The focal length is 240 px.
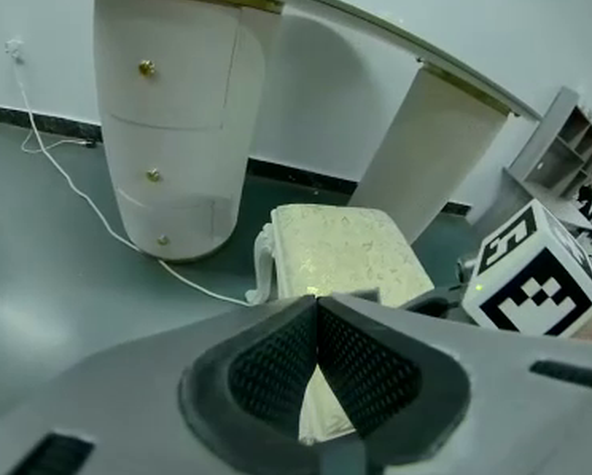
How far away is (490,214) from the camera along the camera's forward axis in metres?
1.314

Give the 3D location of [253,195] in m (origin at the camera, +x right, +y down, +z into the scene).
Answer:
(-0.187, -0.181, 1.036)

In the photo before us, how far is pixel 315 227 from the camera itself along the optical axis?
1.339 ft

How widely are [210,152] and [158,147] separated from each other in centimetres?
10.9

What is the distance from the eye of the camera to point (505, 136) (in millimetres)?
980

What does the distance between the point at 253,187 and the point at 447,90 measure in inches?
33.45

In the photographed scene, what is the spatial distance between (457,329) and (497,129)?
66.8cm

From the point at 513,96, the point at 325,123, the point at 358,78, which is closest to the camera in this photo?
the point at 513,96

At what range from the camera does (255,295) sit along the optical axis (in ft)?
2.273

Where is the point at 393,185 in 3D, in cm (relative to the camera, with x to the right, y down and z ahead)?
(29.2, -14.7, 66.6)

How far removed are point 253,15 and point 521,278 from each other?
47.9cm

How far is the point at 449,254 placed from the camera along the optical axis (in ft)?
3.909

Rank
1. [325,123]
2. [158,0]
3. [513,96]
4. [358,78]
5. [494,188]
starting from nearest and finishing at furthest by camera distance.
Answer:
[158,0], [513,96], [358,78], [325,123], [494,188]

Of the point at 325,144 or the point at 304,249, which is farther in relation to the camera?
the point at 325,144

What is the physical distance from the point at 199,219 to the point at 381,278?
479 millimetres

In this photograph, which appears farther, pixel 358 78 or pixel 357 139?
pixel 357 139

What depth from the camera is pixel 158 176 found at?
1.516ft

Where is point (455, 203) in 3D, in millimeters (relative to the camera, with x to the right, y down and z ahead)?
(1018, -181, 1340)

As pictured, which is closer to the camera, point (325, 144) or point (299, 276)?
point (299, 276)

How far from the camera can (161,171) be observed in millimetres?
459

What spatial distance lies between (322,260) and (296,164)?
81.2 centimetres

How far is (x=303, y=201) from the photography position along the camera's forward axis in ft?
3.640

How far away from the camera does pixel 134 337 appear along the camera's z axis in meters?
0.595
